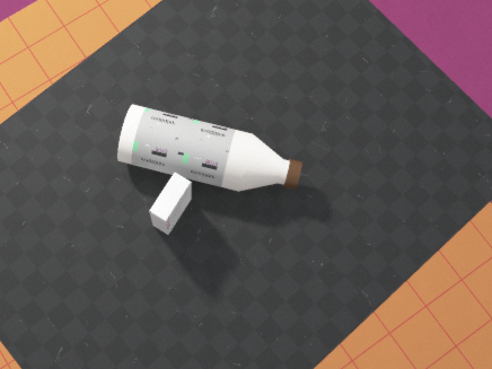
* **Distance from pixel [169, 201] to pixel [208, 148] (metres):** 0.07
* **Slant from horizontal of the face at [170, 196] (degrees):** 0
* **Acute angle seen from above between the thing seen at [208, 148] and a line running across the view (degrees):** 13
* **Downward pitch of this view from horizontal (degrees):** 75
